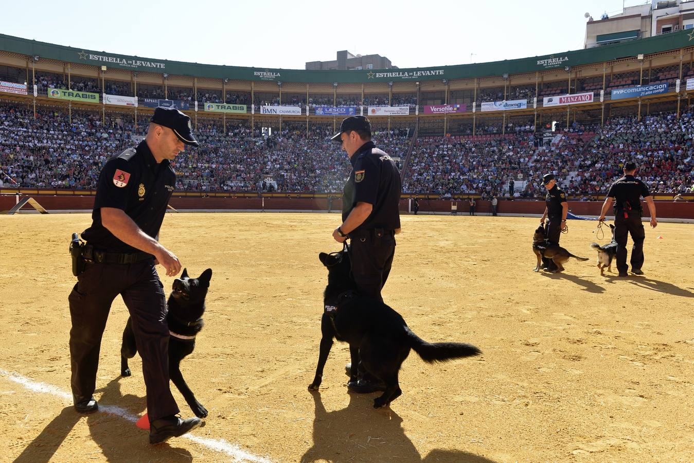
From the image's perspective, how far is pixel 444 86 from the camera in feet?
139

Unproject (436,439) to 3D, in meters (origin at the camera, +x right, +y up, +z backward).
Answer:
(0.55, -1.28, -2.62)

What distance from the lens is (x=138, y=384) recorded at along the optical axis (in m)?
3.37

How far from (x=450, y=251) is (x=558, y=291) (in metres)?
4.56

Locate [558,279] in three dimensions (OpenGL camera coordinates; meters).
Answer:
(3.87, -0.87, -7.80)

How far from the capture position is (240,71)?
42.3m

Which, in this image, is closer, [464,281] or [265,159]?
[464,281]

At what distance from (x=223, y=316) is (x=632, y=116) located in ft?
134

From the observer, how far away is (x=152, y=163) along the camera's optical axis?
9.08 feet

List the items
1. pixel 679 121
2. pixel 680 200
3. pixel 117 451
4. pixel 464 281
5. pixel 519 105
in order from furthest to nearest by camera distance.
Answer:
1. pixel 519 105
2. pixel 679 121
3. pixel 680 200
4. pixel 464 281
5. pixel 117 451

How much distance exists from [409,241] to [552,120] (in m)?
32.5

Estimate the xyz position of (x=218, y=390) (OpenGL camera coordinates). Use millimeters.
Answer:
(-973, -1206, -3242)

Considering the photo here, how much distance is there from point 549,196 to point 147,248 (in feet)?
26.9

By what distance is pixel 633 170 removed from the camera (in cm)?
777

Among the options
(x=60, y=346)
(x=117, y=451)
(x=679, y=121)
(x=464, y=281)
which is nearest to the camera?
(x=117, y=451)

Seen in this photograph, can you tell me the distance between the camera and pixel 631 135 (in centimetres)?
3244

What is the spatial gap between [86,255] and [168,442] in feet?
4.11

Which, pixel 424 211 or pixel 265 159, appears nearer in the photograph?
pixel 424 211

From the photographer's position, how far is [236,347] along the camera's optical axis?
13.6ft

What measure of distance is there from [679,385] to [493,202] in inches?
1101

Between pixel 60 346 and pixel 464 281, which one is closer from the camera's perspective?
pixel 60 346

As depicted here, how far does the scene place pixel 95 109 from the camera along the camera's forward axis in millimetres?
39125

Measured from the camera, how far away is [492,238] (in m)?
14.4
